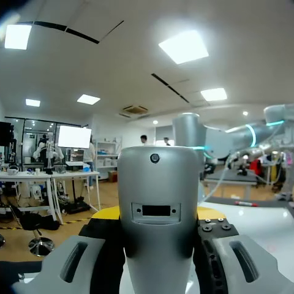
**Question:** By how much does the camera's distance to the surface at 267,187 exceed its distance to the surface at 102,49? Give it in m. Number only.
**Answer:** 0.91

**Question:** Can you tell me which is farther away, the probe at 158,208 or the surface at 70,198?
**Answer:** surface at 70,198

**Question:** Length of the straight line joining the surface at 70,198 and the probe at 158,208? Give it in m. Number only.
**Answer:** 3.06

